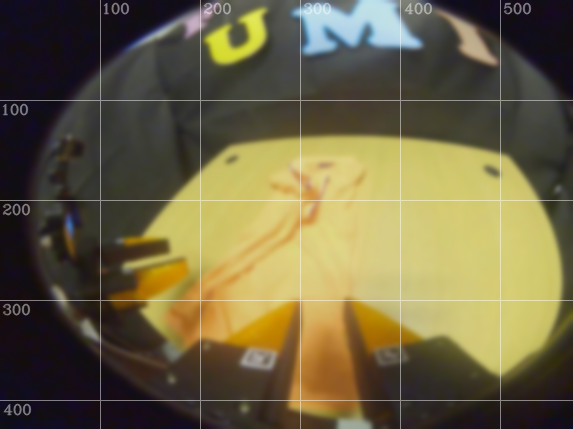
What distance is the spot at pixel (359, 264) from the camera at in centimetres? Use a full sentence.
Relative to the camera, the spot at pixel (359, 264) sits at a depth of 23.5 cm.
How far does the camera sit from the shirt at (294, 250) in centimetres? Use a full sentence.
By my estimate, the shirt at (294, 250) is 28.0 cm from the camera.
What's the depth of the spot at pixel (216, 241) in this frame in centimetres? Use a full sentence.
The range from the camera to the spot at pixel (216, 241) is 36.0 cm.
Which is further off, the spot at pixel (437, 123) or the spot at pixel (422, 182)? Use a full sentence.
Of the spot at pixel (437, 123) and the spot at pixel (422, 182), the one with the larger depth is the spot at pixel (437, 123).
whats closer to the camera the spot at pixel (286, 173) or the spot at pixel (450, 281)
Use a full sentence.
Between the spot at pixel (286, 173) and the spot at pixel (450, 281), the one more in the foreground is the spot at pixel (450, 281).
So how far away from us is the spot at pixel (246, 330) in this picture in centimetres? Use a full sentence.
The camera is separated from the spot at pixel (246, 330) by 9.6 cm.
